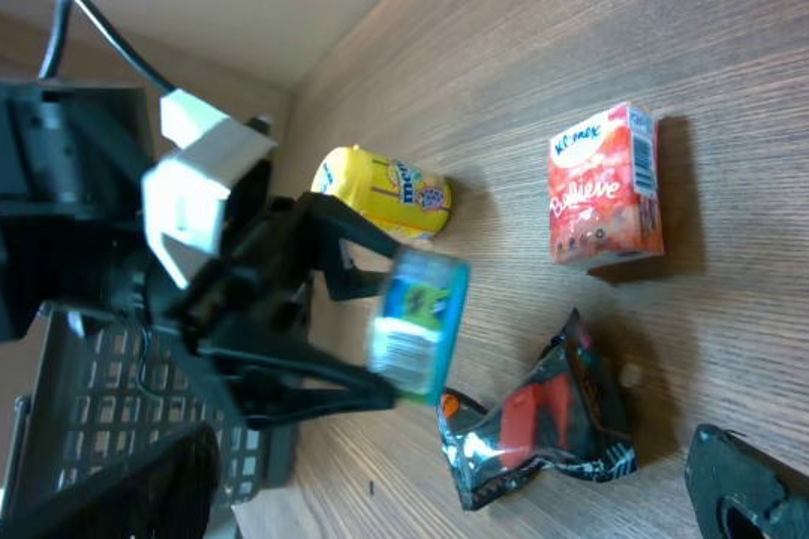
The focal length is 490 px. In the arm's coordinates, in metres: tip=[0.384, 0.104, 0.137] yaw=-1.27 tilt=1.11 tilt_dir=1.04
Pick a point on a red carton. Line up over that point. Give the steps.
Red carton: at (603, 178)
Where the gripper would land: (776, 432)
Offset right in the picture ≈ -0.043 m
Offset up in the picture ≈ 0.113 m
Picture right, in the arm's axes = (cos(yaw), sin(yaw)) = (cos(-1.27), sin(-1.27)) = (0.296, -0.955)
Picture up, in the arm's axes = (-sin(yaw), cos(yaw)) = (0.955, 0.296)
Move = offset right × picture right + offset up × picture up = -0.043 × (0.296, -0.955) + 0.113 × (0.955, 0.296) = (0.095, 0.075) m
Goal = tip + move = (0.384, 0.104) + (0.095, 0.075) = (0.479, 0.179) m
Distance to move = √(0.095² + 0.075²) = 0.121 m
Lined up already (within 0.02 m)? 0.121 ≥ 0.02, so no
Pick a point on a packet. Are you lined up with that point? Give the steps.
Packet: at (556, 427)
Where the gripper would land: (776, 432)
Offset right in the picture ≈ -0.096 m
Offset up in the picture ≈ 0.000 m
Picture right, in the arm's axes = (cos(yaw), sin(yaw)) = (cos(-1.27), sin(-1.27)) = (0.296, -0.955)
Picture up, in the arm's axes = (-sin(yaw), cos(yaw)) = (0.955, 0.296)
Move = offset right × picture right + offset up × picture up = -0.096 × (0.296, -0.955) + 0.000 × (0.955, 0.296) = (-0.028, 0.092) m
Goal = tip + move = (0.384, 0.104) + (-0.028, 0.092) = (0.356, 0.196) m
Distance to move = √((-0.028)² + 0.092²) = 0.096 m
Lined up (within 0.02 m)? 0.096 ≥ 0.02, so no
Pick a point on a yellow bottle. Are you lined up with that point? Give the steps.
Yellow bottle: at (400, 196)
Where the gripper would land: (776, 432)
Offset right in the picture ≈ -0.212 m
Offset up in the picture ≈ 0.162 m
Picture right, in the arm's axes = (cos(yaw), sin(yaw)) = (cos(-1.27), sin(-1.27)) = (0.296, -0.955)
Picture up, in the arm's axes = (-sin(yaw), cos(yaw)) = (0.955, 0.296)
Move = offset right × picture right + offset up × picture up = -0.212 × (0.296, -0.955) + 0.162 × (0.955, 0.296) = (0.092, 0.250) m
Goal = tip + move = (0.384, 0.104) + (0.092, 0.250) = (0.476, 0.354) m
Distance to move = √(0.092² + 0.250²) = 0.266 m
Lined up (within 0.02 m)? 0.266 ≥ 0.02, so no
